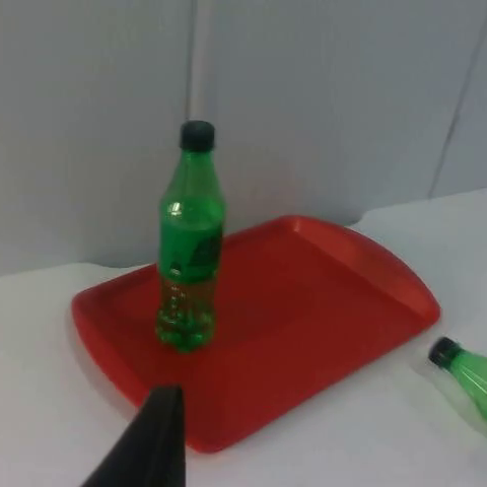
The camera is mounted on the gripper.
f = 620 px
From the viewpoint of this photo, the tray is 722 millimetres away.
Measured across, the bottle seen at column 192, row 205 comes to 55 millimetres.
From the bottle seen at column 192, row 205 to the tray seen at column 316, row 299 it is 250 millimetres.
